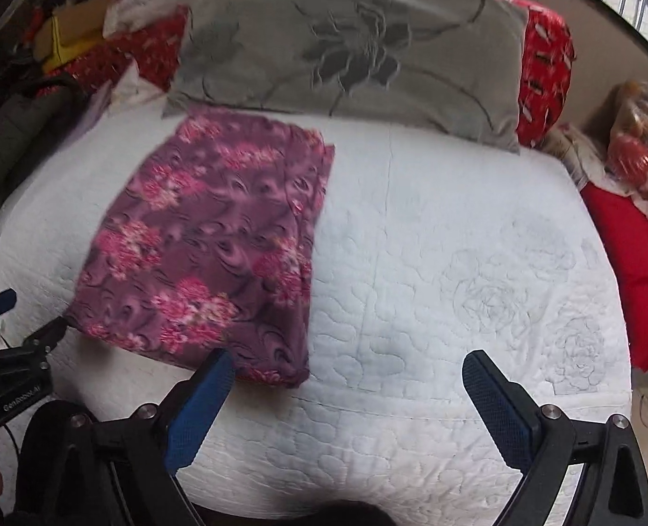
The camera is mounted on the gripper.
Q: Depth-wise, which is further back, the spot at (424, 349) or the spot at (147, 166)?
[A] the spot at (147, 166) [B] the spot at (424, 349)
A: A
Q: What is the depth value of the spot at (526, 119)?
[A] 24.5 cm [B] 43.6 cm [C] 7.7 cm [D] 13.8 cm
A: B
Q: The spot at (585, 288) — depth?
[A] 24.0 cm [B] 51.8 cm
A: A
Q: how far away is the spot at (208, 149) from the camera in this shot
[A] 63.7 cm [B] 96.5 cm [C] 27.7 cm [D] 42.0 cm
A: C
Q: Ranking the spot at (492, 127) and the spot at (173, 268) by distance from the camera, which comes out farther?
[A] the spot at (492, 127) [B] the spot at (173, 268)
A: A
Q: Find the distance between the spot at (492, 127) and the spot at (208, 149).
[A] 23.7 cm [B] 42.4 cm
A: B
